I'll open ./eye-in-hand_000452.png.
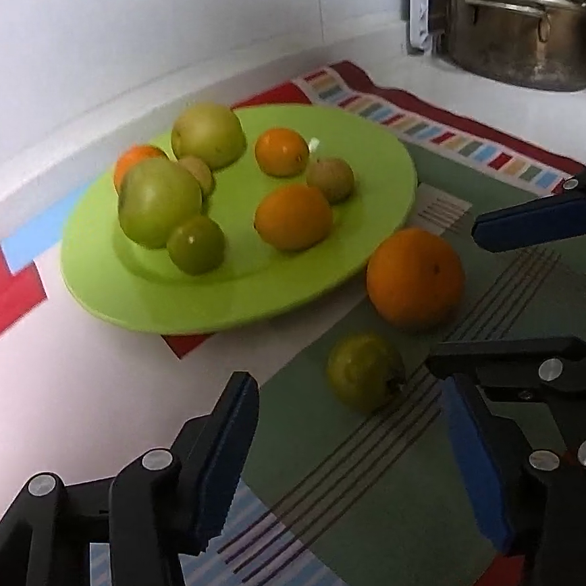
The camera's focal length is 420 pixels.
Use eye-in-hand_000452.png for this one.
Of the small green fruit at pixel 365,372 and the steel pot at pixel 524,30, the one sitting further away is the steel pot.
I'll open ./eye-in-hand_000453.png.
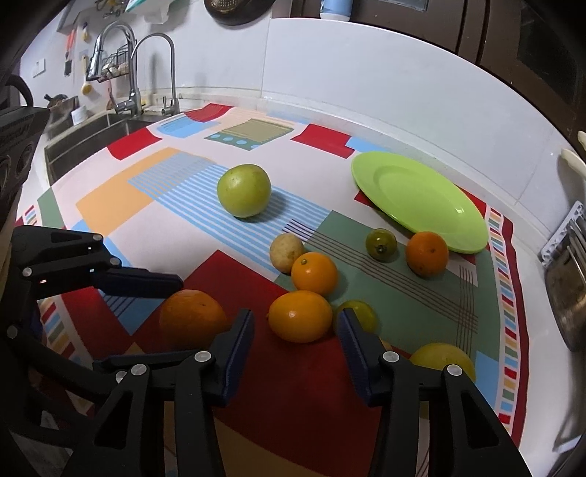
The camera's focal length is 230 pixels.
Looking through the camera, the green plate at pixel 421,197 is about 0.281 m away.
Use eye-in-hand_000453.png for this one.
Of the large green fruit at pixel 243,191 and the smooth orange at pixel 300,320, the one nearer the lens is the smooth orange.
